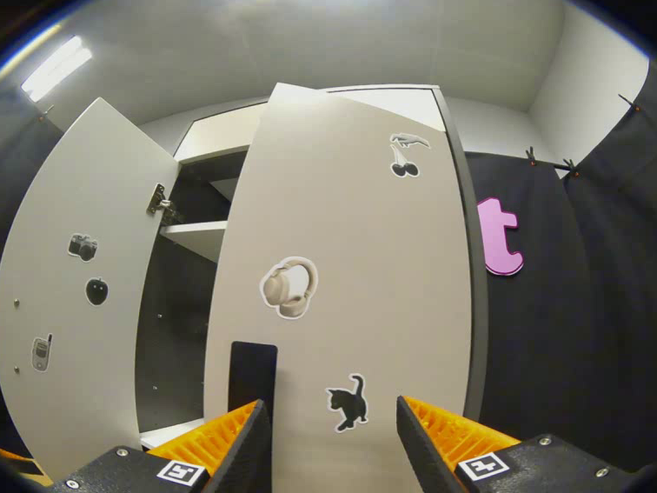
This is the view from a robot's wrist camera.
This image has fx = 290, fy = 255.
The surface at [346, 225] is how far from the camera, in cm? about 28.4 cm
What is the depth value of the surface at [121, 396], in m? about 0.306 m
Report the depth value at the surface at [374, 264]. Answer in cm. about 27.5 cm
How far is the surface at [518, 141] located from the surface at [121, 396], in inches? about 85.9 in
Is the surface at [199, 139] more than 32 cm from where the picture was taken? yes
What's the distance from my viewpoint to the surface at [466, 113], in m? about 1.530 m
